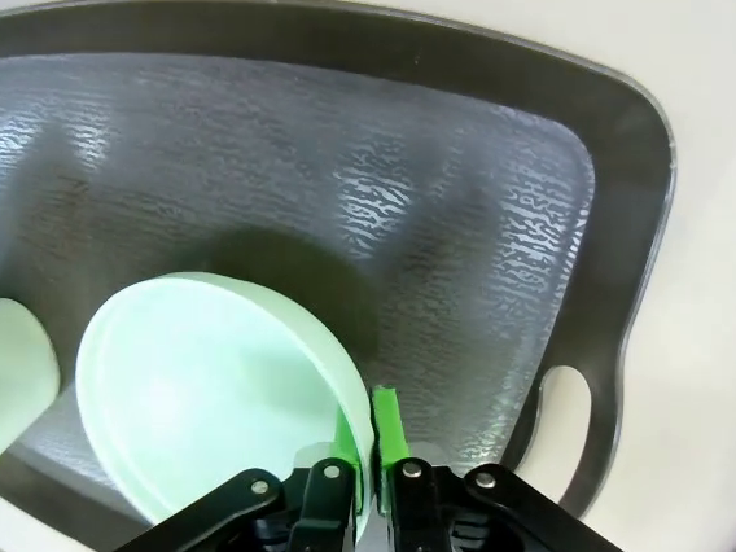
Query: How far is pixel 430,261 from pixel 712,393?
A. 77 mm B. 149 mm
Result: B.
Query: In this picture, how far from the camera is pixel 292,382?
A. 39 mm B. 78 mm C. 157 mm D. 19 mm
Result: C.
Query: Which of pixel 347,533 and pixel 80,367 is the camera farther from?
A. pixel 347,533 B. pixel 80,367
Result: B.
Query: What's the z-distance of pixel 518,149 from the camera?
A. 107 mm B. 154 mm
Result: B.
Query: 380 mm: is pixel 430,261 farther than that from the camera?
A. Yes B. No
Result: B.
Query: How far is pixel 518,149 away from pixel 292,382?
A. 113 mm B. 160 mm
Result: A.
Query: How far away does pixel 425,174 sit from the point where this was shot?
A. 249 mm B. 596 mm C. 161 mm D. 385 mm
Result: C.
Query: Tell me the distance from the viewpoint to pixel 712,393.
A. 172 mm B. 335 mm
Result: A.
